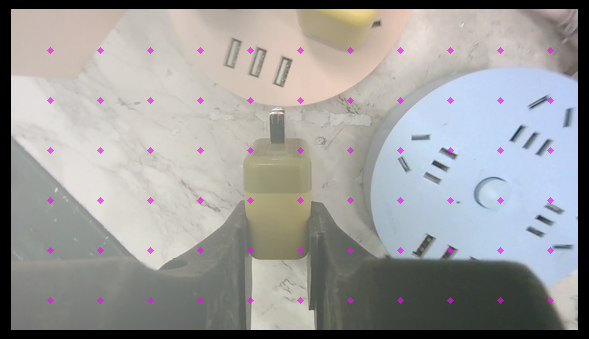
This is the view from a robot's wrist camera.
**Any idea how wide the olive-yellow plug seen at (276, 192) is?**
26 mm

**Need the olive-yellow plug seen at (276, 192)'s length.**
63 mm

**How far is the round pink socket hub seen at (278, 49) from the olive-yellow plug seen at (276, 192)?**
63 mm

